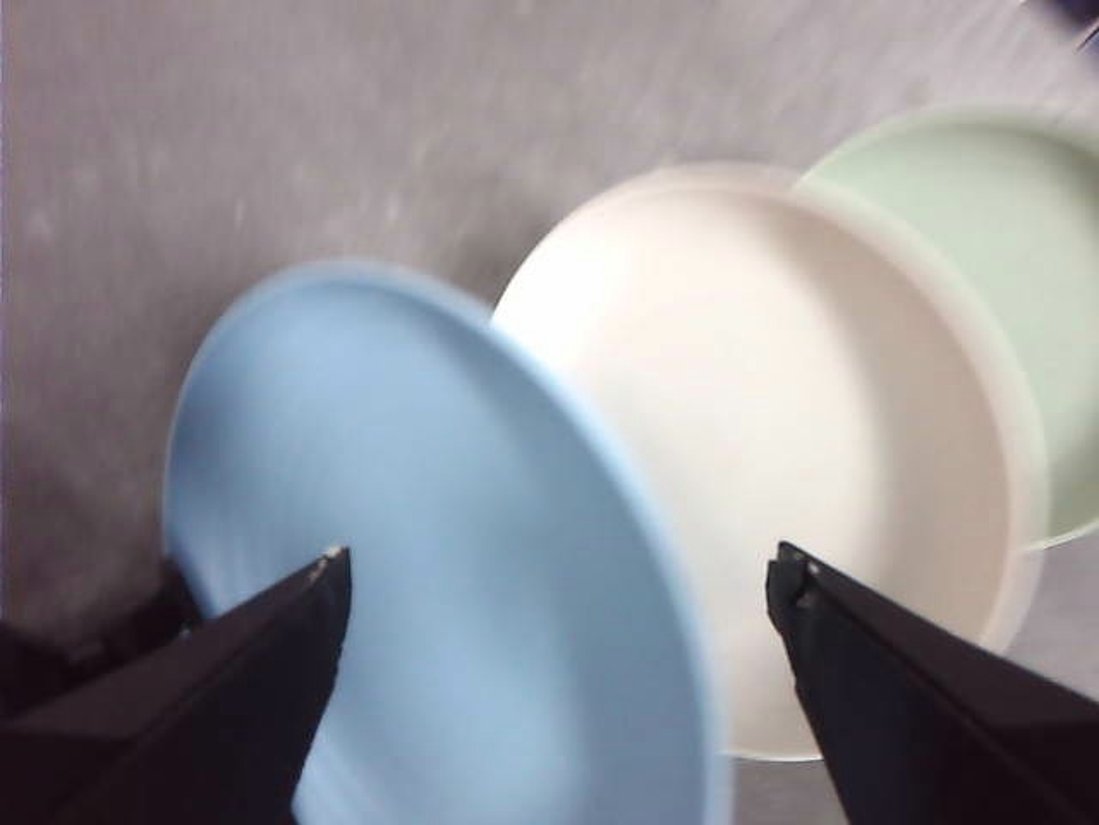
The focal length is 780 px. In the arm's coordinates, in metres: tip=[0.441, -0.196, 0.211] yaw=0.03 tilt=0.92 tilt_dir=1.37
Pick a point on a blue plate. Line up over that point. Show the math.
Blue plate: at (521, 686)
Where the gripper would land: (453, 692)
Error right in the image: about 0.015 m
Error up in the image: about 0.000 m
Image right, in the arm's axes = (cos(yaw), sin(yaw)) = (cos(0.03), sin(0.03)) = (1.000, 0.030)
Image up, in the arm's axes = (-sin(yaw), cos(yaw)) = (-0.030, 1.000)
Move = error right * image right + error up * image up = 0.015 * (1.000, 0.030) + 0.000 * (-0.030, 1.000) = (0.015, 0.000) m
New position = tip + move = (0.441, -0.196) + (0.015, 0.000) = (0.456, -0.196) m
Length of the move = sqrt(0.015^2 + 0.000^2) = 0.015 m
Lined up before the move (within 0.02 m)? 0.015 < 0.02, so yes
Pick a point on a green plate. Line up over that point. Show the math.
Green plate: at (998, 189)
Where the gripper would land: (453, 692)
Error right in the image: about 0.226 m
Error up in the image: about 0.221 m
Image right, in the arm's axes = (cos(yaw), sin(yaw)) = (cos(0.03), sin(0.03)) = (1.000, 0.030)
Image up, in the arm's axes = (-sin(yaw), cos(yaw)) = (-0.030, 1.000)
Move = error right * image right + error up * image up = 0.226 * (1.000, 0.030) + 0.221 * (-0.030, 1.000) = (0.219, 0.228) m
New position = tip + move = (0.441, -0.196) + (0.219, 0.228) = (0.660, 0.032) m
Length of the move = sqrt(0.219^2 + 0.228^2) = 0.316 m
Lined up before the move (within 0.02 m)? 0.316 >= 0.02, so no
